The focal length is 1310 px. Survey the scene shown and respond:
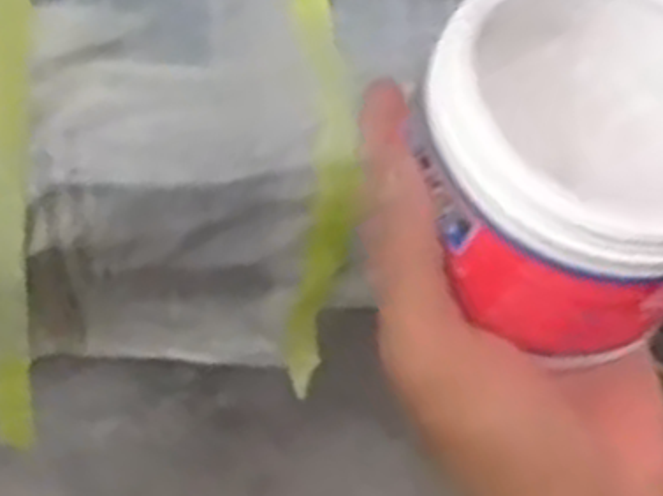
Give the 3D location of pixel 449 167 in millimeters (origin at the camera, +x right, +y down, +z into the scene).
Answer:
(34, -23, 385)

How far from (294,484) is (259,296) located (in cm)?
25.1

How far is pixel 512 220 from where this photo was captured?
0.374 metres

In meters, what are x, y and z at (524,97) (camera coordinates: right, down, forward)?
(0.062, -0.048, 0.438)

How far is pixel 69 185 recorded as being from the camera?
1.722ft

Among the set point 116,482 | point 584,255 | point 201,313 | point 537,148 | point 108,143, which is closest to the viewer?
point 584,255

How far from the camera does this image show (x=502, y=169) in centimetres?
37.0

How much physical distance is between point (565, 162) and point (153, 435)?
1.548ft

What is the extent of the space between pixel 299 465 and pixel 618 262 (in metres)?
0.483

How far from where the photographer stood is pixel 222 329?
630 millimetres

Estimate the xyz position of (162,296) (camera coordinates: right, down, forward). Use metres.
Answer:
(-0.080, 0.023, 0.614)

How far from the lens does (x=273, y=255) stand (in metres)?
0.567

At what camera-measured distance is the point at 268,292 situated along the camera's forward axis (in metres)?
0.603

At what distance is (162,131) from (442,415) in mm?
201

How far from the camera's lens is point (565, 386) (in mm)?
409

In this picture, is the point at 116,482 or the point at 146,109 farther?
the point at 116,482

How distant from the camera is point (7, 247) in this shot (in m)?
0.537

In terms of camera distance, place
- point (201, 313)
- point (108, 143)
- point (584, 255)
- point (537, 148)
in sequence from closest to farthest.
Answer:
point (584, 255), point (537, 148), point (108, 143), point (201, 313)

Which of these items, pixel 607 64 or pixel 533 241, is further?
pixel 607 64

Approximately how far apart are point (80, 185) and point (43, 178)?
0.60 inches

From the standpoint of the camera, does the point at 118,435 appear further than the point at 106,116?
Yes

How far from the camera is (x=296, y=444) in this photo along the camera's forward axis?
83.5 centimetres

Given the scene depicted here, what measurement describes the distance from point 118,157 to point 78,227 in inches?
1.36
